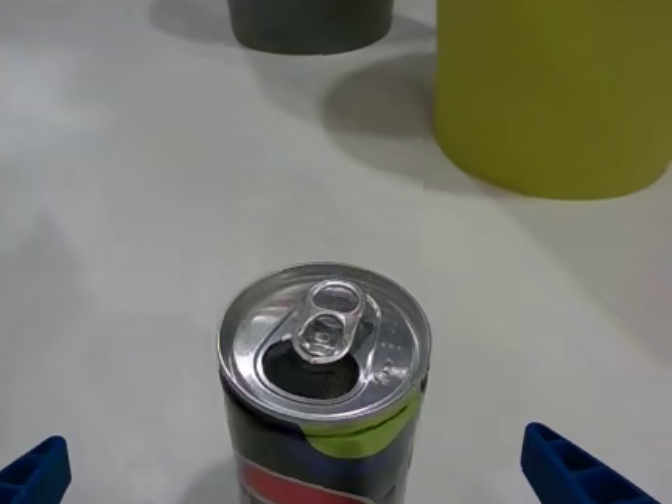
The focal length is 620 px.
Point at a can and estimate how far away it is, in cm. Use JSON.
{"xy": [324, 433], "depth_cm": 13.2}
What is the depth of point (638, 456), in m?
0.23
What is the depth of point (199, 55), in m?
0.55
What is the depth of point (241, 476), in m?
0.16
